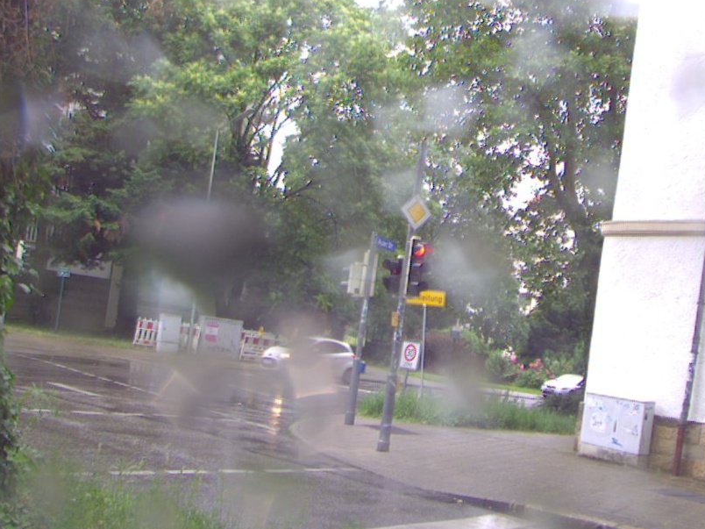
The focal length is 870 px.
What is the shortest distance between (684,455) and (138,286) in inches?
1215

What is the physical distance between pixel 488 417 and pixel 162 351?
17.2 meters

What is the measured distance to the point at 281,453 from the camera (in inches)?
457

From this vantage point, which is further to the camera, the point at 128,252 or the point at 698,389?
the point at 128,252

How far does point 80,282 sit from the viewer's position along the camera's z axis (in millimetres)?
48944

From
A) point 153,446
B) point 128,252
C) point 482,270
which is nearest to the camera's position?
point 153,446

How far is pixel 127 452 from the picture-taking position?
952cm

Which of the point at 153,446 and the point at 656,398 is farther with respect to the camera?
the point at 656,398

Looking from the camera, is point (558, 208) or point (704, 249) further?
point (558, 208)

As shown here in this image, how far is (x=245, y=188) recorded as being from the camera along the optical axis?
35.5 m

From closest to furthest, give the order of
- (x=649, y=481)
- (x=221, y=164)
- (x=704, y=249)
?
(x=649, y=481) < (x=704, y=249) < (x=221, y=164)

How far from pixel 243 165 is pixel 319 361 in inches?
477

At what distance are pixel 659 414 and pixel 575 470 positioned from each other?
6.79ft

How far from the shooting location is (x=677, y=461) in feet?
42.5

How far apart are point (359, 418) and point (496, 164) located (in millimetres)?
7590

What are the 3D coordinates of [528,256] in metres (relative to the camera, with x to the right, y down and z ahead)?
(4.31, -0.18, 21.11)

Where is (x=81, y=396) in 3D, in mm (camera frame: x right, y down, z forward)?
(-4487, 2130, 14471)

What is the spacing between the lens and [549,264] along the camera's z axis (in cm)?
2135

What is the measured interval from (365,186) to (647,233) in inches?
860

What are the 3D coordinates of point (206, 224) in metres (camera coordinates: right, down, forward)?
(-5.50, -1.44, 33.31)

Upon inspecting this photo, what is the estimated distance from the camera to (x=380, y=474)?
11102 millimetres

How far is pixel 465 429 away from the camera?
17.0 m

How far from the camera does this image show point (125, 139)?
3475 centimetres
